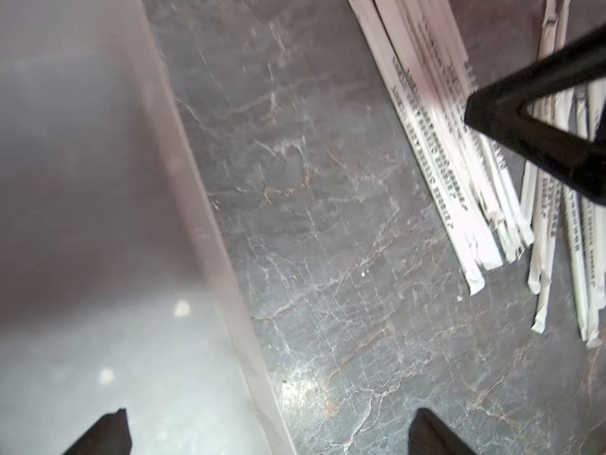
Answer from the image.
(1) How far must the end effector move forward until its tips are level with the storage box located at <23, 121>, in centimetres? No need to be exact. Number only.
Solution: 11
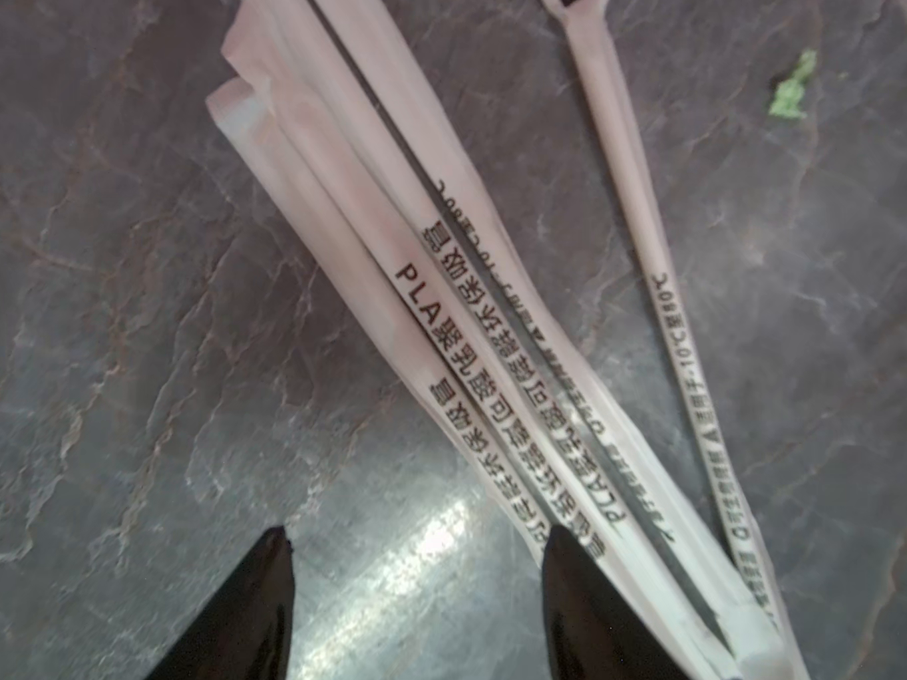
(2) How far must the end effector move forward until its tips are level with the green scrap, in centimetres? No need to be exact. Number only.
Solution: 6
